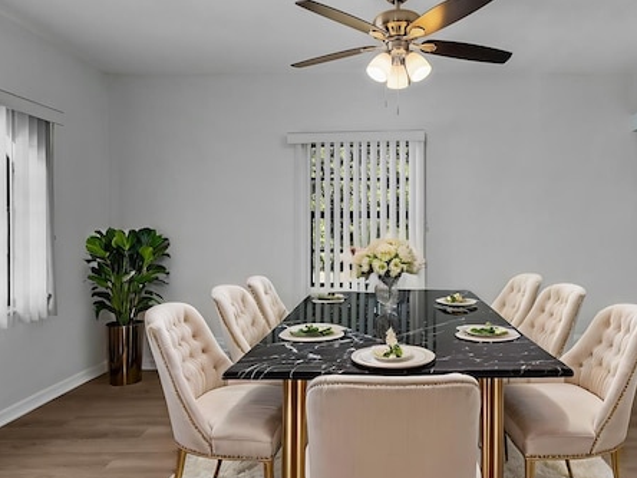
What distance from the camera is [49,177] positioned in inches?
161

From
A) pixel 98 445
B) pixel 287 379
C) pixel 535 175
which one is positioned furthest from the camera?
pixel 535 175

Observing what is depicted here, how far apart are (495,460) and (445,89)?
3.63m

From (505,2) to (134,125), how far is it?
3553 mm

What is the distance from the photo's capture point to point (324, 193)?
195 inches

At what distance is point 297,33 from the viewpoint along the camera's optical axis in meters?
3.85

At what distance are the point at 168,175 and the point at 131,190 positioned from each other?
39cm

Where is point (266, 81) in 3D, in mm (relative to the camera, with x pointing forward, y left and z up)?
(5013, 486, 1498)

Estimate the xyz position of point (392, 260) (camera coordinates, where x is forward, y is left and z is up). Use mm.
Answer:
(2687, -385, -110)

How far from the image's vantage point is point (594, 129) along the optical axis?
467 cm

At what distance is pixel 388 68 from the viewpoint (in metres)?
2.70

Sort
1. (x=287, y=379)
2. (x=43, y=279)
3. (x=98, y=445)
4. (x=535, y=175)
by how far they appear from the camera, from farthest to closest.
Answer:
(x=535, y=175) → (x=43, y=279) → (x=98, y=445) → (x=287, y=379)

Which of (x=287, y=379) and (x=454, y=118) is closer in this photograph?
(x=287, y=379)

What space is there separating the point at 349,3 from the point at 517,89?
2.22m

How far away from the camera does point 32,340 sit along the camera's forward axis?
159 inches

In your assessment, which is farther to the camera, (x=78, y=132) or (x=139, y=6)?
(x=78, y=132)

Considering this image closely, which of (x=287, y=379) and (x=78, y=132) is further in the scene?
(x=78, y=132)

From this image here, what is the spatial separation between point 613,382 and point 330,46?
3141 millimetres

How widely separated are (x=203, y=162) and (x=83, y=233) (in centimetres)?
120

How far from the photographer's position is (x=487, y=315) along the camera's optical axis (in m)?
2.91

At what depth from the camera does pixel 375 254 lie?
107 inches

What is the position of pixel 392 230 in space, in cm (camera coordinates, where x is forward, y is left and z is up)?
(486, -70, 8)

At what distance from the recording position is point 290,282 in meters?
5.02
